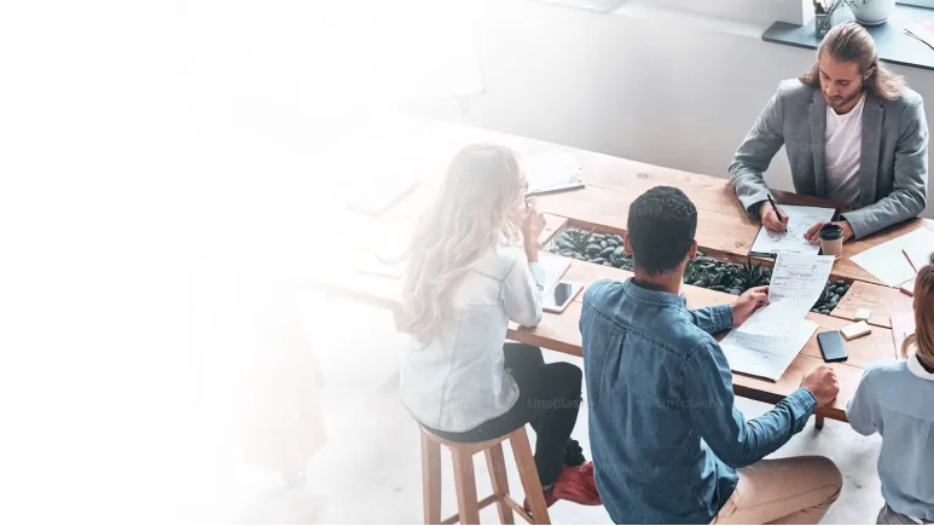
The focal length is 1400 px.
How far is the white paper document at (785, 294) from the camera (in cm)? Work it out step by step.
Edge pixels: (735, 329), (835, 257)
Real size ≈ 27.1 cm
Size in pixels = √((835 - 735)² + (329 - 257)²) = 123 px
Depth = focal length · real size / size in pixels = 1400 · 27.1 / 123 = 308.5 cm
